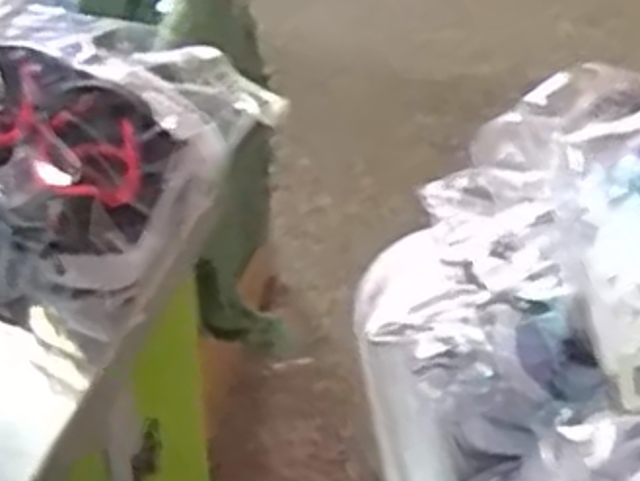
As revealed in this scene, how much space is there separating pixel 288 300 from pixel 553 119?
1.047 m

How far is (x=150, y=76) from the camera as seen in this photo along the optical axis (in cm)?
68.9

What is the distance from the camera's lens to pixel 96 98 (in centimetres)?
67.0

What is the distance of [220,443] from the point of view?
4.745ft

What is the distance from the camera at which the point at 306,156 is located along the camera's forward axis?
1.764 m

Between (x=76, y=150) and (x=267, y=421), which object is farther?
(x=267, y=421)

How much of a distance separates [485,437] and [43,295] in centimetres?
25.8

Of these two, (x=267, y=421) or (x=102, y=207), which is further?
(x=267, y=421)

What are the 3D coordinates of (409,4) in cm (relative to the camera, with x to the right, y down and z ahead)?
(15.6, -41.6, 212.5)

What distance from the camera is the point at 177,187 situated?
0.716m

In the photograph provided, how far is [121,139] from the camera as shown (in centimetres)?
65.8

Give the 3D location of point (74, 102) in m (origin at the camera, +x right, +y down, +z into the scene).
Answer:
(-0.141, -0.080, 0.671)

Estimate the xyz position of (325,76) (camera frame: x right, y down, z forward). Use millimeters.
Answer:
(8, -264, 1923)

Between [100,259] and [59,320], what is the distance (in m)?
0.041

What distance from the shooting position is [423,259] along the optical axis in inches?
29.46

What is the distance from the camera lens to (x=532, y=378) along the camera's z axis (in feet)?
2.036

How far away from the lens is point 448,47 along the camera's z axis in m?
2.081

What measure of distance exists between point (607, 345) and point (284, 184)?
1.218 meters

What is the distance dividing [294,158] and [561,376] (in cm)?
118.0

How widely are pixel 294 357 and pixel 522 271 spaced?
0.957 meters
